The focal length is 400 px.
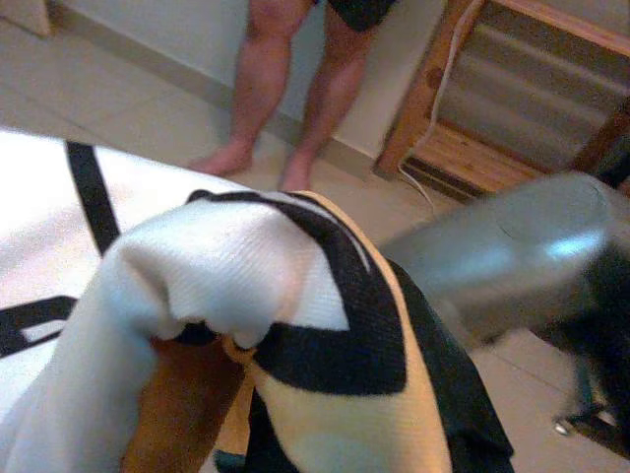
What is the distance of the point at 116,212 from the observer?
0.108 m

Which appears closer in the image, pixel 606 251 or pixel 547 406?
pixel 606 251

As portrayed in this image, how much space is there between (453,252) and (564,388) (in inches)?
37.78

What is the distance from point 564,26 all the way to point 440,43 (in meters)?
0.278

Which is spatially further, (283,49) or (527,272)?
(283,49)

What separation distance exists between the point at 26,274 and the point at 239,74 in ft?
3.125

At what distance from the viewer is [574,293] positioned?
208 millimetres

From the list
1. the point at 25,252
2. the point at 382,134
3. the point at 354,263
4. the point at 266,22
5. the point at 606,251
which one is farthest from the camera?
the point at 382,134

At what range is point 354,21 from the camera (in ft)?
2.728

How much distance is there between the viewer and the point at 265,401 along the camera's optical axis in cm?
6.1

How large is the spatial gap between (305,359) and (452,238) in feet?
0.618

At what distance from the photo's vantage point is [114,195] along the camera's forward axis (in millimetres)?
109

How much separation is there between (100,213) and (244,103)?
94.9 centimetres

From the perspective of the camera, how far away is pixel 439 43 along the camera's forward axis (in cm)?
100.8

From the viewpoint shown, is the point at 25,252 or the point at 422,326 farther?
the point at 25,252

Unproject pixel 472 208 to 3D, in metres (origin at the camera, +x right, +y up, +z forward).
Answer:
(0.094, 0.017, 0.237)

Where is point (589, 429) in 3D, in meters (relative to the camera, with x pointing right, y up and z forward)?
(0.599, -0.420, 0.866)

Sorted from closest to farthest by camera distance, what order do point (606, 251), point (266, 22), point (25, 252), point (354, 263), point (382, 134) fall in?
point (354, 263) → point (25, 252) → point (606, 251) → point (266, 22) → point (382, 134)

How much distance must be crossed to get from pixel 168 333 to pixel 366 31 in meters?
0.934

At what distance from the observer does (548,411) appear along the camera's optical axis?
2.934 feet

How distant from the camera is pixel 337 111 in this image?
1027mm

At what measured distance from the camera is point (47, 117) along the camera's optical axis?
1.015 meters

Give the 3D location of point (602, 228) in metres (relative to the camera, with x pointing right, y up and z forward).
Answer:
(0.149, 0.005, 0.204)
